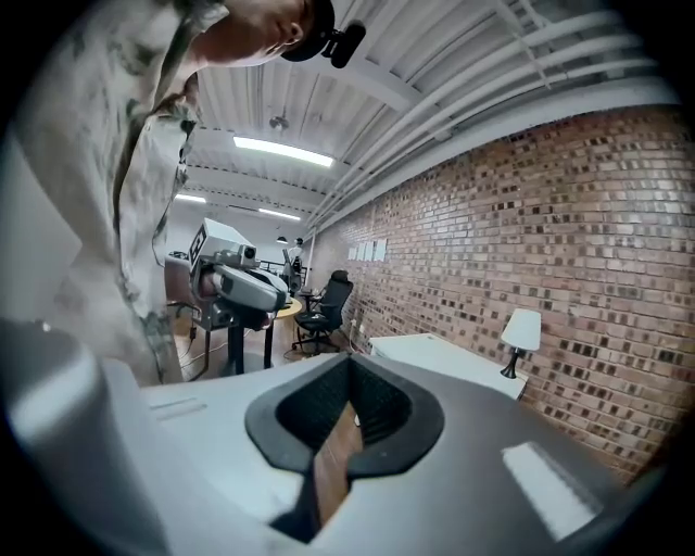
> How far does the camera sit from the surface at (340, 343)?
241.0 centimetres
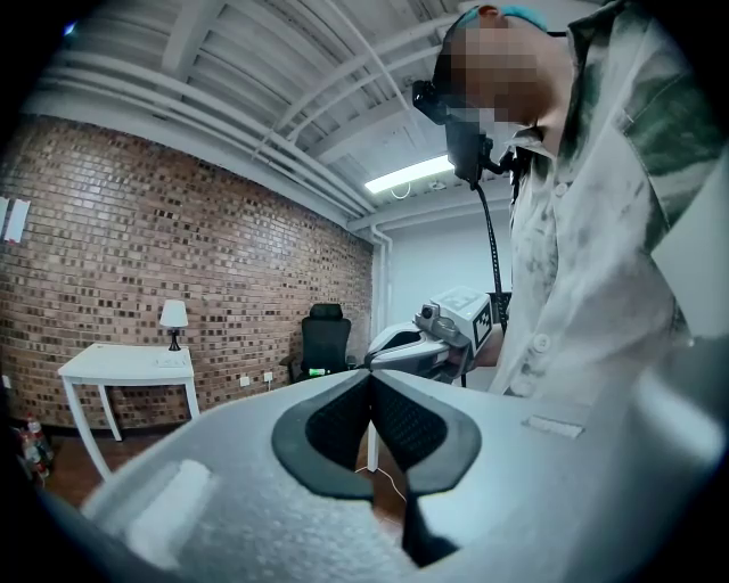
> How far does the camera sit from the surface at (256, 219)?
150.7 centimetres
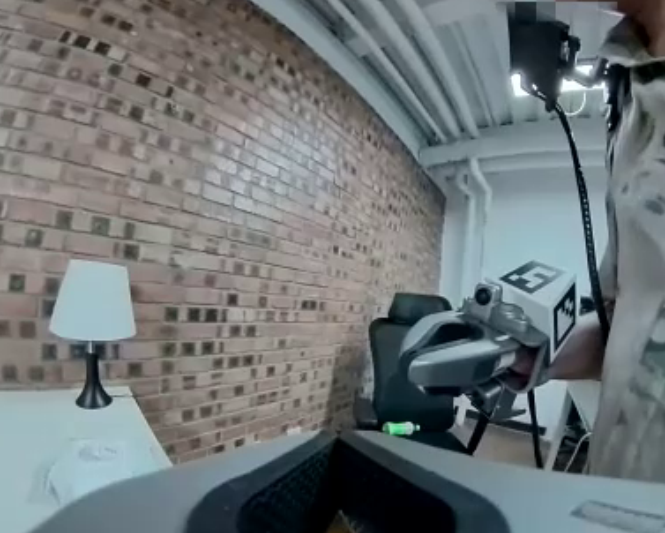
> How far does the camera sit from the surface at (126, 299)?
55.1 centimetres
